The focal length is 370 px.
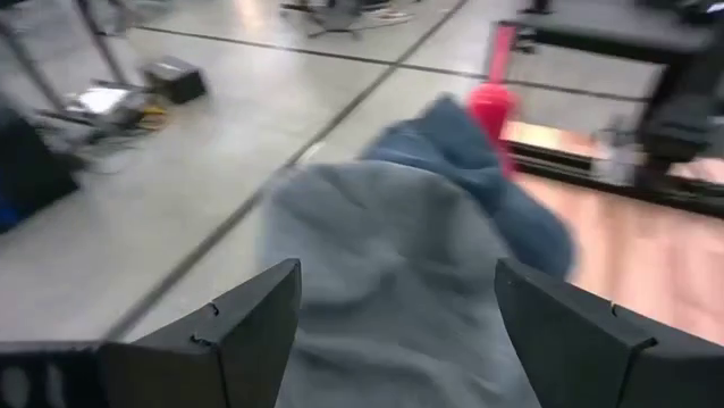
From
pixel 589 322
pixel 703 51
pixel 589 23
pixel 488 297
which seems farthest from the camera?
pixel 589 23

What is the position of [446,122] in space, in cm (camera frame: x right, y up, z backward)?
(8.4, 8.1, -36.6)

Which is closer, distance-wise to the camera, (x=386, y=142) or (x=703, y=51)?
(x=386, y=142)

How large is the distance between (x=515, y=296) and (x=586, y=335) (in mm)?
25

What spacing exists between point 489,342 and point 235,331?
20.7cm

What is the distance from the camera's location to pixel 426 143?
1.148 feet

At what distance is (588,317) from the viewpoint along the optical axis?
0.07 m

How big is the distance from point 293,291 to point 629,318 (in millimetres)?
75

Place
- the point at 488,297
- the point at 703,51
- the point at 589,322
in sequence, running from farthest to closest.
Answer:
the point at 703,51 → the point at 488,297 → the point at 589,322

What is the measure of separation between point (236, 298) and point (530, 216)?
31.0cm

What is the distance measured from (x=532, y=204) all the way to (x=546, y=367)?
28.9cm

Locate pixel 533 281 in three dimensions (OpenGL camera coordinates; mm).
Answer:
(40, -18, -86)

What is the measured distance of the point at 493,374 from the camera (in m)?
0.22

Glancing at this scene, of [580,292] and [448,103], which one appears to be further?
[448,103]

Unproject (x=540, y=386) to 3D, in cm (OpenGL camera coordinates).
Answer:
(4.1, -4.2, -8.2)

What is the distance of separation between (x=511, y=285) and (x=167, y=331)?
79 millimetres

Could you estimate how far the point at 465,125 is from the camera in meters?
0.36

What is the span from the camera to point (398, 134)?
377mm

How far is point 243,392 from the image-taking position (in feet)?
0.23

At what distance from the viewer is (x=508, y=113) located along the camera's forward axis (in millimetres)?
457

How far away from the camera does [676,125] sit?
22.24 inches

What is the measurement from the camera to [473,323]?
0.24 metres

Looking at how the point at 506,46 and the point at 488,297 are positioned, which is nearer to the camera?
the point at 488,297
